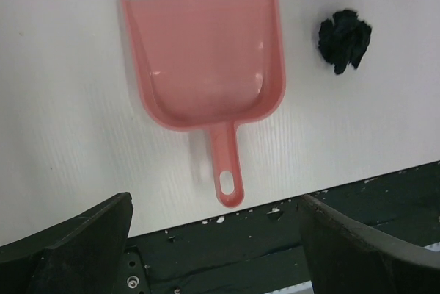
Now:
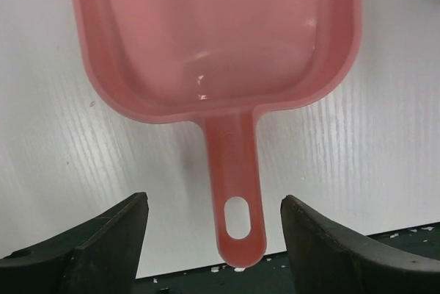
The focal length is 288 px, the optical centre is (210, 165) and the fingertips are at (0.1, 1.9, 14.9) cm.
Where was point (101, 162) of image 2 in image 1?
[137, 155]
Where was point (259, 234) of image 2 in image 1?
[239, 191]
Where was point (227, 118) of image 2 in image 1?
[219, 127]
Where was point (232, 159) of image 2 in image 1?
[225, 150]
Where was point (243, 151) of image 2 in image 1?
[229, 146]
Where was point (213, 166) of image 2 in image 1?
[212, 154]
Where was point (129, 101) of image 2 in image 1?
[163, 118]
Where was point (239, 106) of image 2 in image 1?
[225, 120]
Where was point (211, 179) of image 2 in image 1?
[211, 161]
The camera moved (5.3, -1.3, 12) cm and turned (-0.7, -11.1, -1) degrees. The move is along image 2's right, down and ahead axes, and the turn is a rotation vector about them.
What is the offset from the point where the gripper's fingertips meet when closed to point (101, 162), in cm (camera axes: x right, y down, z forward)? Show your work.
In image 1: (137, 155)
Lens distortion: small
Corrected for the turn = (137, 155) rotated by (0.7, 11.1, 1) degrees = (194, 151)
Shift in x = 194 - 101 = 93 px
Pixels from centre = 194 - 210 = -16 px
Depth = (focal length · move right - pixels from centre · move ahead) / shift = (288 · 5.3 - (-16) · 12) / 93 = (1526.4 - (-192)) / 93 = 1718.4 / 93 = 18.5 cm
Right of the camera = (x - centre x) · depth / focal length = (101 - 210) · 18.5 / 288 = -7.0 cm
Down from the camera = (y - centre y) · depth / focal length = (162 - 165) · 18.5 / 288 = -0.2 cm
Offset = (right, down, depth) - fingertips = (-7.0, -0.2, 18.5) - (0.1, 1.9, 14.9) = (-7.1, -2.1, 3.6) cm
Between the fingers? no
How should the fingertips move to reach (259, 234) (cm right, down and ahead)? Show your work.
In image 1: (239, 191)
Lens distortion: small
Corrected for the turn = (239, 191) rotated by (0.7, 11.1, 1) degrees = (297, 189)
Shift in y = 189 - 234 = -45 px
Pixels from centre = 189 - 165 = 24 px
Depth = (focal length · move down - pixels from centre · move ahead) / shift = (288 · (-1.3) - 24 · 12) / (-45) = (-374.4 - 288) / (-45) = -662.4 / (-45) = 14.7 cm
Right of the camera = (x - centre x) · depth / focal length = (259 - 210) · 14.7 / 288 = 2.5 cm
Down from the camera = (y - centre y) · depth / focal length = (234 - 165) · 14.7 / 288 = 3.5 cm
Offset = (right, down, depth) - fingertips = (2.5, 3.5, 14.7) - (0.1, 1.9, 14.9) = (2.4, 1.6, -0.2) cm
Between the fingers? maybe
